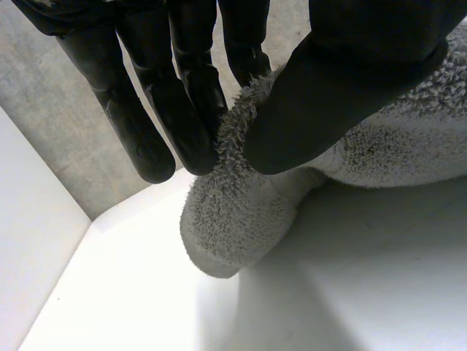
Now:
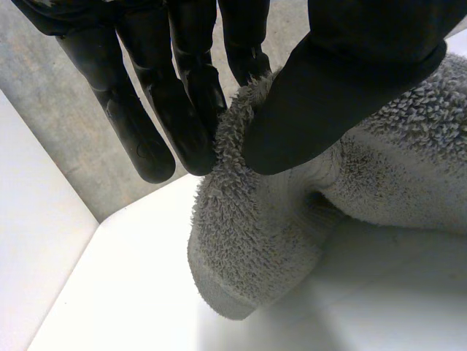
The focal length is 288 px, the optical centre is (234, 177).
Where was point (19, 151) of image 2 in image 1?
[8, 150]
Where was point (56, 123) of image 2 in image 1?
[45, 122]
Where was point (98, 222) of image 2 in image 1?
[91, 220]
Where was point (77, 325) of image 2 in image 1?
[70, 319]
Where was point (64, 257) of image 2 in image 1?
[57, 254]
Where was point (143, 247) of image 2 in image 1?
[134, 242]
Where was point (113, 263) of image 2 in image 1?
[105, 259]
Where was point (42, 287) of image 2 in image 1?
[35, 284]
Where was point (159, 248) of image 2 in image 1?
[150, 243]
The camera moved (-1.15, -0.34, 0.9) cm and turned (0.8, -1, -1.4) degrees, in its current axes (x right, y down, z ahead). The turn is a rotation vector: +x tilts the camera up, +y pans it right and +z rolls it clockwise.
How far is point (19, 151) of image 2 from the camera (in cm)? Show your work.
Match in image 1: (8, 150)
Lens distortion: small
Without the rotation = (8, 150) rotated by (-0.8, 1, 1.4) degrees = (17, 149)
Parallax in x = 17 - 19 = -2 px, too small to triangulate
Depth by eye ≈ 54.1 cm
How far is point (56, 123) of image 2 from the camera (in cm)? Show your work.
Match in image 1: (45, 122)
Lens distortion: small
Without the rotation = (45, 122) rotated by (-0.8, 1, 1.4) degrees = (54, 122)
Parallax in x = 54 - 56 = -2 px, too small to triangulate
Depth by eye ≈ 62.4 cm
